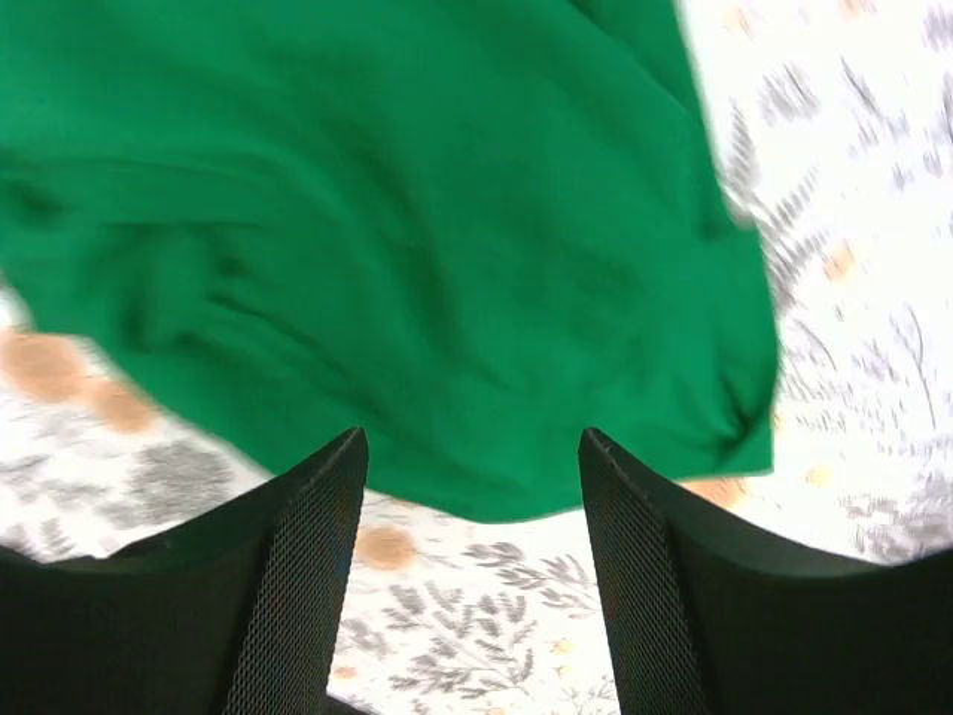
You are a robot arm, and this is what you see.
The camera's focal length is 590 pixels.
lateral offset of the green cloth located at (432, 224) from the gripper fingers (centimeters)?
left: 1.5 cm
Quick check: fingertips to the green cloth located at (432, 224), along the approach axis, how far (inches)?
3.6 in
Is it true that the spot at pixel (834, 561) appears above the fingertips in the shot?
no
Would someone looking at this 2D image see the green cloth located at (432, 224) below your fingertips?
no
